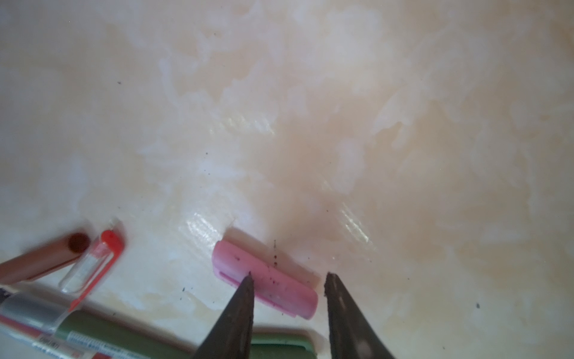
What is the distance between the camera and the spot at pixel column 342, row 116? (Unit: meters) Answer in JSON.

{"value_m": 0.095}

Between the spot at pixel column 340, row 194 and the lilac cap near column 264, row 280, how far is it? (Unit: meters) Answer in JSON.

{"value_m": 0.057}

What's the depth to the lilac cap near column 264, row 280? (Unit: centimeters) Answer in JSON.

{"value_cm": 10.3}

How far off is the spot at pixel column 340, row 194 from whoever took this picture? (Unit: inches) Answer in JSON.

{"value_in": 4.0}

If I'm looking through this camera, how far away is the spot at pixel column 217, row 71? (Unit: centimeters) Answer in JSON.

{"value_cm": 9.2}

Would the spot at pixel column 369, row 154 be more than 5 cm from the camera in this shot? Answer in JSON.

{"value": true}

